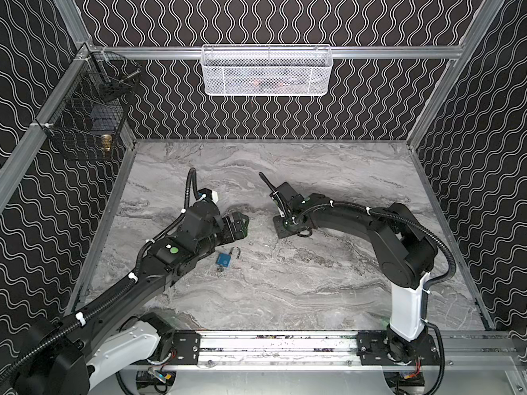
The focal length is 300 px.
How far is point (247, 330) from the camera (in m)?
0.80
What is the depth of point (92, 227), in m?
0.99
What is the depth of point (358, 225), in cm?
57.8
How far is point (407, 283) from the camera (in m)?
0.52
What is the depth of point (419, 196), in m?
1.06
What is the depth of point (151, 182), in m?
1.11
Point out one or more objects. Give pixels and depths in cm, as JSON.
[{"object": "blue padlock", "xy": [223, 260], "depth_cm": 90.2}, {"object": "white wire basket", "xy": [302, 73], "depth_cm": 95.8}, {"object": "aluminium base rail", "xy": [194, 350], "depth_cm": 75.1}, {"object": "brass padlock in basket", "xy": [107, 138], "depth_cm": 82.6}, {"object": "black wire basket", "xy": [86, 123], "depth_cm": 94.5}]
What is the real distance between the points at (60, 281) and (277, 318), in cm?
61.4
